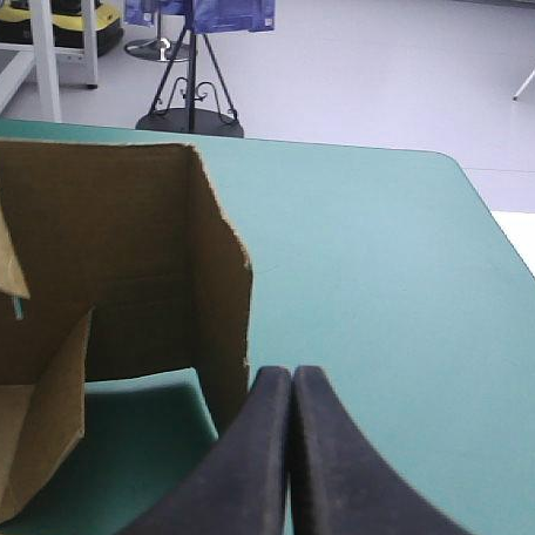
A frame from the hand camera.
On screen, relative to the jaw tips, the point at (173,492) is lower.
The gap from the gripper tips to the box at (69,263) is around 25 cm.
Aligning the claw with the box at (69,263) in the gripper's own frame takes 13 cm to the left and 5 cm down.
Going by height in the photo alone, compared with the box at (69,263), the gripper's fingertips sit lower.
